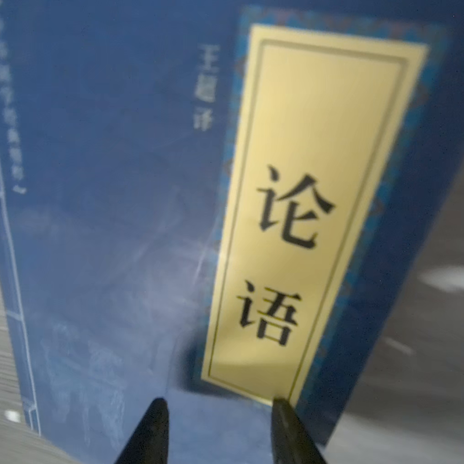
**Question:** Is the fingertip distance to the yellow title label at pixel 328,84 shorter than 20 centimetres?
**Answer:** yep

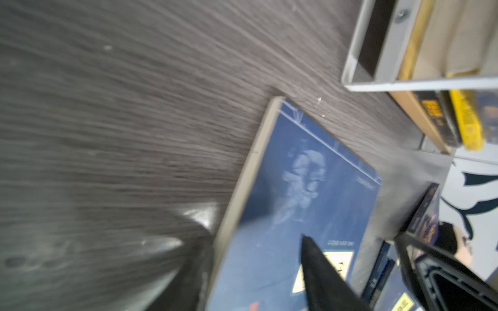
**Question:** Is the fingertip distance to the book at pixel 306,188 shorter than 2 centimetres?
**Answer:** nope

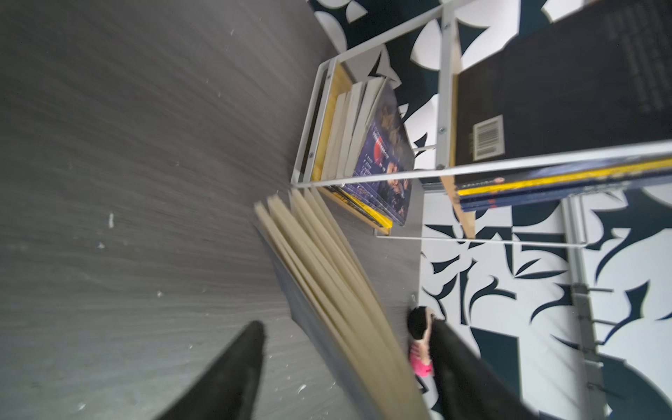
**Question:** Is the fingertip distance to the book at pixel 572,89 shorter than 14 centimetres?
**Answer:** nope

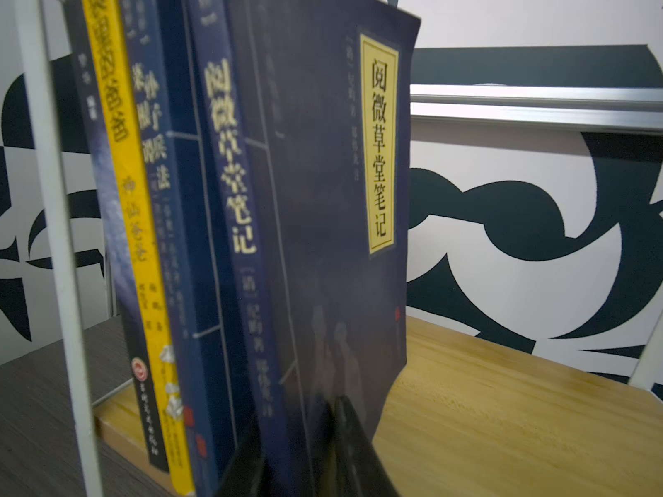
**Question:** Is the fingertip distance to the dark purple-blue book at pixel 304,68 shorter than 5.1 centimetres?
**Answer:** nope

